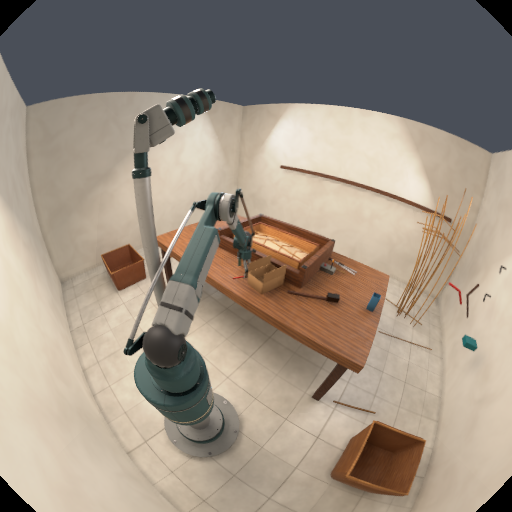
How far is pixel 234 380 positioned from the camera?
147.6 cm

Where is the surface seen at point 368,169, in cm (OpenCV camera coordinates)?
(176.6, -135.8, 265.4)

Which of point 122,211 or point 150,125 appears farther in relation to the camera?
point 122,211

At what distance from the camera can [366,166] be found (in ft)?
8.710

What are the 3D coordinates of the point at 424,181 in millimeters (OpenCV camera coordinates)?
(2493, -1102, 2133)

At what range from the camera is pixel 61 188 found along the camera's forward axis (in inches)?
67.16

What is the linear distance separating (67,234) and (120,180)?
1132 mm

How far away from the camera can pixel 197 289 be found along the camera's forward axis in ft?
2.034

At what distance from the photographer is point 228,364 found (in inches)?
63.32

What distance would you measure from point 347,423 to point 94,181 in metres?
3.953

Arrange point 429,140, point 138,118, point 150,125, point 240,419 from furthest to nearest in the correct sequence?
1. point 429,140
2. point 240,419
3. point 150,125
4. point 138,118

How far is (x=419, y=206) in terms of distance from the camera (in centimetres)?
225.4

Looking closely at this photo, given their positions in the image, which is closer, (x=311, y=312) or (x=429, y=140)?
(x=311, y=312)

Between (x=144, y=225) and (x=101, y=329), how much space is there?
1.956m

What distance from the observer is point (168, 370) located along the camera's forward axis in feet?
1.642

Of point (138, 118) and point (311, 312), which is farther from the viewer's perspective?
point (311, 312)

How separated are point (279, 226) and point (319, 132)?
2087 mm

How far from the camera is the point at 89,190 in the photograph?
2.072m

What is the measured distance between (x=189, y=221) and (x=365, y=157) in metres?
3.375

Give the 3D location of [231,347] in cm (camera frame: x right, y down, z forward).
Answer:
(-23.1, 86.1, 177.2)

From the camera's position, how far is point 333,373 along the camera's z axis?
1.109 meters

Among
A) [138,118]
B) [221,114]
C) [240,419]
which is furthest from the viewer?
[221,114]

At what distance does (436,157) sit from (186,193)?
13.917ft
